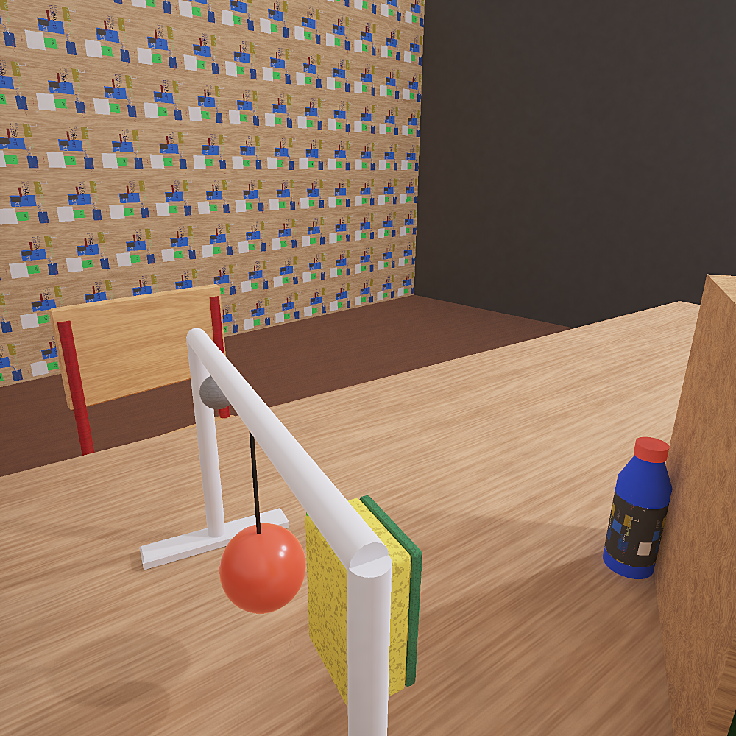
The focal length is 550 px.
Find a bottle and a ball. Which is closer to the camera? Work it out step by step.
Bottle: at (639, 511), depth ≈ 54.1 cm
Ball: at (262, 568), depth ≈ 39.8 cm
Compare the depths: 39.8 < 54.1
Answer: ball
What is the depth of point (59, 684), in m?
0.45
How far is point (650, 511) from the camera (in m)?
0.54
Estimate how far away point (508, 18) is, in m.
4.05
